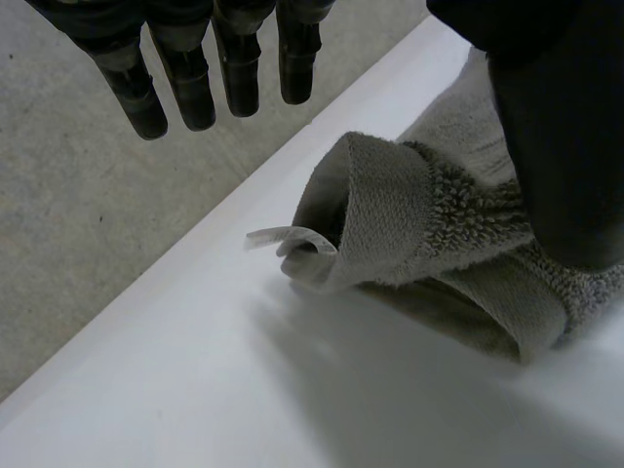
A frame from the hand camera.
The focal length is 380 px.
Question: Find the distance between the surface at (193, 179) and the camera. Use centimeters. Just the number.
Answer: 61.0

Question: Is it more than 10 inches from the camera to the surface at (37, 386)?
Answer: yes

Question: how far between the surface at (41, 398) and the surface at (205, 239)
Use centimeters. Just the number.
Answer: 25.1

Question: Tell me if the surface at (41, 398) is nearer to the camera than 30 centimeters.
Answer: no

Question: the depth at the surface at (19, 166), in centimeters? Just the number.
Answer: 50.4

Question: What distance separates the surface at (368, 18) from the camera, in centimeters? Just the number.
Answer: 71.1

